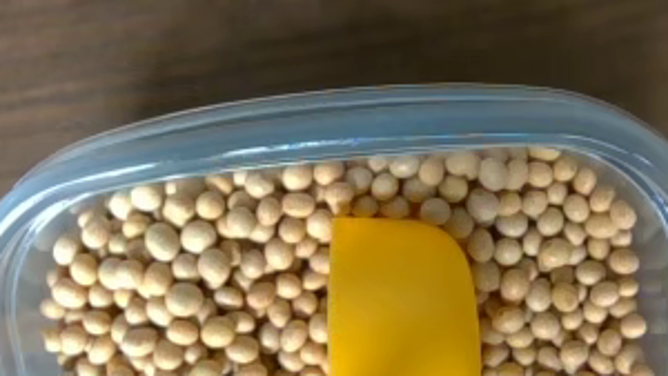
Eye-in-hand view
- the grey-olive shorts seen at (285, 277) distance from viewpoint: no grey-olive shorts in view
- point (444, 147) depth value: 6 in
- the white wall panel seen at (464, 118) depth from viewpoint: not in the image
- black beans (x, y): black beans not visible
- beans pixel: (183, 348)
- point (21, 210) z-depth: 6 in
